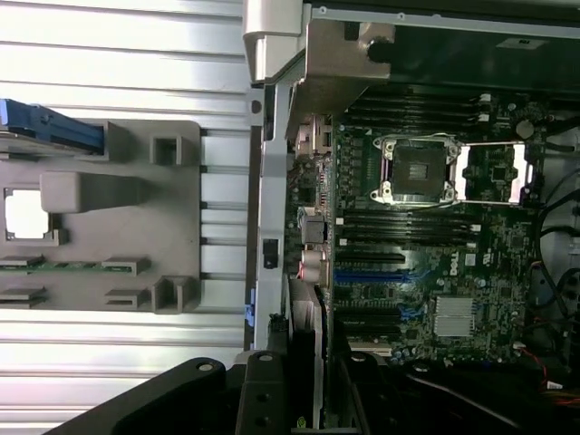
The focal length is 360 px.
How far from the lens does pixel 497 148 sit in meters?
0.385

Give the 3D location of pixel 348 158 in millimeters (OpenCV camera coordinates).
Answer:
(63, -67, 378)

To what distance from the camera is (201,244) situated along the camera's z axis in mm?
400

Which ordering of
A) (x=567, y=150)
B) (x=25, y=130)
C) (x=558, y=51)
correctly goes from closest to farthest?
(x=25, y=130)
(x=558, y=51)
(x=567, y=150)

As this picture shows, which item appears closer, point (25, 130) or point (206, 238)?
point (25, 130)

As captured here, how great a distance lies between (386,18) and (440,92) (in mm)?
180

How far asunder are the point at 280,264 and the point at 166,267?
210 mm

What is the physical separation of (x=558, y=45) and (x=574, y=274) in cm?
25.2

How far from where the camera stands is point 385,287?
0.394 m

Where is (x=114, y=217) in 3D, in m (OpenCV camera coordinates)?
(-0.191, -0.005, 0.387)

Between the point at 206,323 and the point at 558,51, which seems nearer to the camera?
the point at 558,51

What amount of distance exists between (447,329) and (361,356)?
0.336m

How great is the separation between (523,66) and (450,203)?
14.1cm

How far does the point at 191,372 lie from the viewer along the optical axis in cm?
9.5

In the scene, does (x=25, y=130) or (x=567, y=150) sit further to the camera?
(x=567, y=150)

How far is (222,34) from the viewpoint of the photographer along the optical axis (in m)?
0.379

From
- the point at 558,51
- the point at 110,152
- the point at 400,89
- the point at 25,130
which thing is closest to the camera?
the point at 25,130

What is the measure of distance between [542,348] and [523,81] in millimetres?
298

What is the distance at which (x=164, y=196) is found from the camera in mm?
388

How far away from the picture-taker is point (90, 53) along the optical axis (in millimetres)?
375

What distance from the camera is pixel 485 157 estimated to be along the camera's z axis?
386 mm

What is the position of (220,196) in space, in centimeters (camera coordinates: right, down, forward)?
(-7.6, -2.8, 39.6)

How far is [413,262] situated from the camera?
0.392 metres
